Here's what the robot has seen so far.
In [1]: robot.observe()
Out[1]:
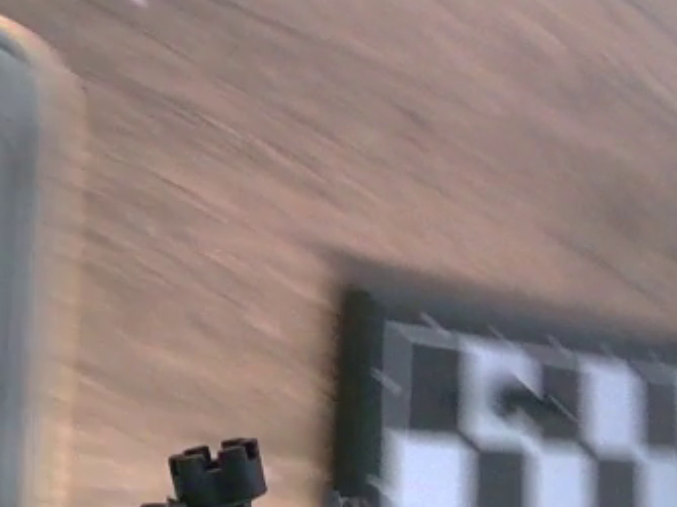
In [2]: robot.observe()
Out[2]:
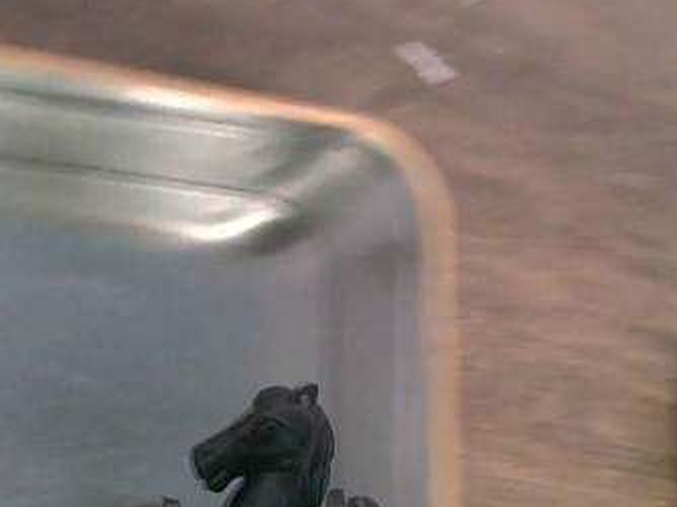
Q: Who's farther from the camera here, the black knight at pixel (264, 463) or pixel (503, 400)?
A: Pixel (503, 400).
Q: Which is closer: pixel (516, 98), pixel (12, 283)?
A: Pixel (12, 283).
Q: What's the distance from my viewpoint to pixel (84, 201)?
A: 17.4 centimeters.
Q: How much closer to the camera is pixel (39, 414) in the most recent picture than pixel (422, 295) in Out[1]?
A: 10.2 centimeters.
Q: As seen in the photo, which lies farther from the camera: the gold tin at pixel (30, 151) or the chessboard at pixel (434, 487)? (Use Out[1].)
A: The chessboard.
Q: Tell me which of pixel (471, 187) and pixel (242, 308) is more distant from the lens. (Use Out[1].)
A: Pixel (471, 187).
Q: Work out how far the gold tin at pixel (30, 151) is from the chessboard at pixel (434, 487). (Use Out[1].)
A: 15.8 centimeters.
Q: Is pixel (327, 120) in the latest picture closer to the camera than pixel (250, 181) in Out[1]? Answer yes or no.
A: Yes.
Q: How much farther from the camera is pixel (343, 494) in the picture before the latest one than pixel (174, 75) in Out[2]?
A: 4.7 centimeters.
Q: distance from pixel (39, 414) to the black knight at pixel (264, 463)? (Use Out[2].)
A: 9.1 centimeters.
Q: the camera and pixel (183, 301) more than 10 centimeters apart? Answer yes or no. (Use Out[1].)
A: Yes.
